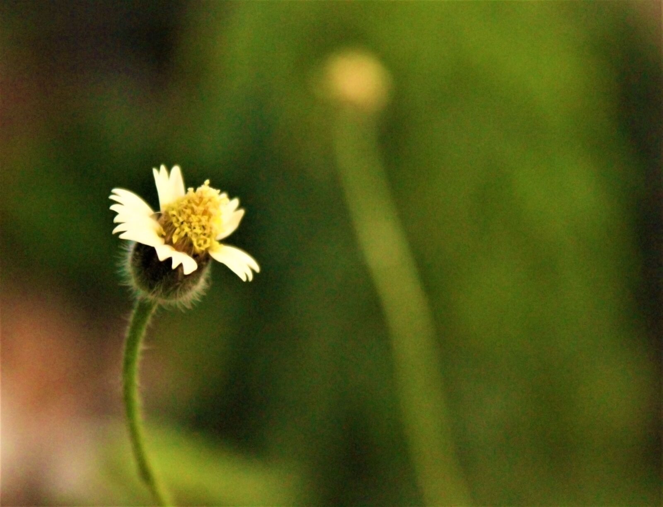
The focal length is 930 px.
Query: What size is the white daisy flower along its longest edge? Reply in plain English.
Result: The longest side of the white daisy flower is approximately 0.6 in.
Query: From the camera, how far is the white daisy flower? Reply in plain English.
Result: As far as I can tell, the white daisy flower is 3.2 in from the camera.
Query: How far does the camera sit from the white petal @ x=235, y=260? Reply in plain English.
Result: The depth of the white petal @ x=235, y=260 is 3.1 in.
